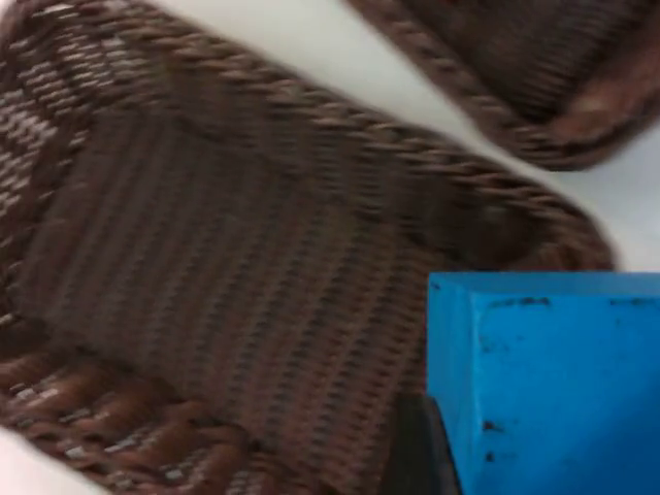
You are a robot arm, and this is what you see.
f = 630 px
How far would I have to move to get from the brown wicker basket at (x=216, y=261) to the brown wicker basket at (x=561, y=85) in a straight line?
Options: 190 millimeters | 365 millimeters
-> 190 millimeters
